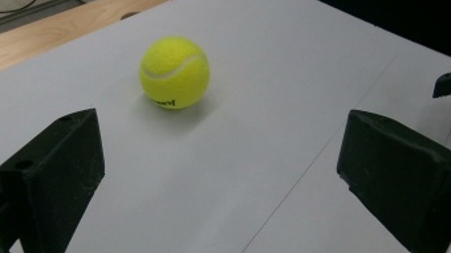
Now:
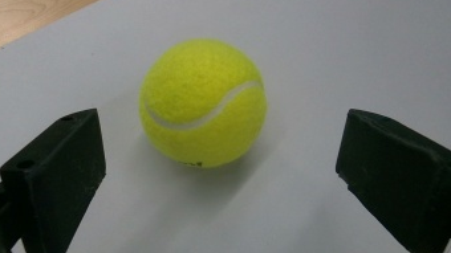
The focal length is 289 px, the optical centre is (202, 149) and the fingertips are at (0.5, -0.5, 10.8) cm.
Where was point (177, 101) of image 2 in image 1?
[160, 63]
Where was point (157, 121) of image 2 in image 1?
[149, 76]
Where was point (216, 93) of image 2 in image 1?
[180, 58]
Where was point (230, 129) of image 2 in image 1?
[188, 77]
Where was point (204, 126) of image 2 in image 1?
[175, 75]
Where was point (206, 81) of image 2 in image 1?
[175, 52]
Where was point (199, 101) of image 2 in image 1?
[171, 62]
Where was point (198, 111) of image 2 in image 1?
[171, 67]
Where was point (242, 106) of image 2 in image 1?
[194, 66]
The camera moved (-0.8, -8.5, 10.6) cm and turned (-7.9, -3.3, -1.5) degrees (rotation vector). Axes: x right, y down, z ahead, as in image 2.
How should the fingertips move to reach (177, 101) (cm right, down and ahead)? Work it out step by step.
In image 1: (160, 63)
Lens distortion: small
With the camera's turn undone = (160, 63) rotated by (7.9, 3.3, 1.5) degrees = (178, 17)
Disparity in y = 17 - 101 = -84 px
Pixels from centre = 17 - 149 = -132 px
Depth = (focal length * move down - pixels from centre * move ahead) / disparity = (289 * (-8.5) - (-132) * 10.6) / (-84) = (-2456.5 - (-1399.2)) / (-84) = -1057.3 / (-84) = 12.6 cm
Right of the camera = (x - centre x) * depth / focal length = (177 - 202) * 12.6 / 289 = -1.1 cm
Down from the camera = (y - centre y) * depth / focal length = (101 - 149) * 12.6 / 289 = -2.1 cm
From the fingertips = (right, down, depth) - fingertips = (-1.1, -2.1, 12.6) - (0.5, -0.5, 10.8) = (-1.6, -1.6, 1.8) cm
Is that point where the fingertips would close? no
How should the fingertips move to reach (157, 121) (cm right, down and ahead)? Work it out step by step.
In image 1: (149, 76)
Lens distortion: small
With the camera's turn undone = (149, 76) rotated by (7.9, 3.3, 1.5) degrees = (167, 31)
Disparity in y = 31 - 121 = -90 px
Pixels from centre = 31 - 149 = -118 px
Depth = (focal length * move down - pixels from centre * move ahead) / disparity = (289 * (-8.5) - (-118) * 10.6) / (-90) = (-2456.5 - (-1250.8)) / (-90) = -1205.7 / (-90) = 13.4 cm
Right of the camera = (x - centre x) * depth / focal length = (157 - 202) * 13.4 / 289 = -2.1 cm
Down from the camera = (y - centre y) * depth / focal length = (121 - 149) * 13.4 / 289 = -1.3 cm
From the fingertips = (right, down, depth) - fingertips = (-2.1, -1.3, 13.4) - (0.5, -0.5, 10.8) = (-2.6, -0.8, 2.6) cm
Is that point where the fingertips would close? no
